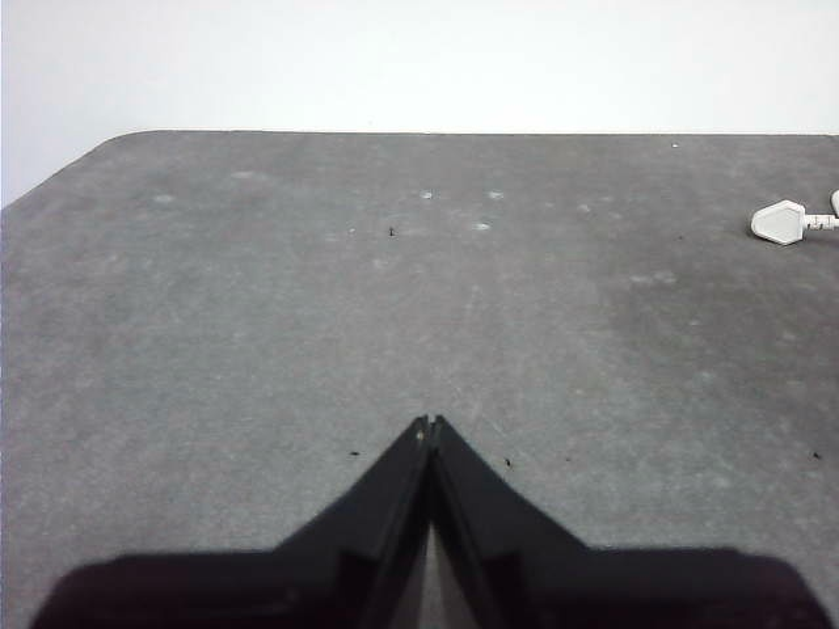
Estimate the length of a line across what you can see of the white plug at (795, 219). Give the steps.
Actual size: about 3.0 cm
Edge pixels: (792, 201), (799, 240)
Size in pixels = sqrt((799 - 792)^2 + (240 - 201)^2) = 40 px
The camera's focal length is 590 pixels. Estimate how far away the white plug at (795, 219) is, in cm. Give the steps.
Distance from the camera = focal length * actual size / size in pixels = 590 * 3.0 / 40 = 44.2 cm
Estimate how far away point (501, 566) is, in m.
0.064
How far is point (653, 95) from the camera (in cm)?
69.2
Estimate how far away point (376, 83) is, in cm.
68.1
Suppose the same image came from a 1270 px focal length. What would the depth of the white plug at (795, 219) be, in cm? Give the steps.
Distance from the camera = focal length * actual size / size in pixels = 1270 * 3.0 / 40 = 95.2 cm
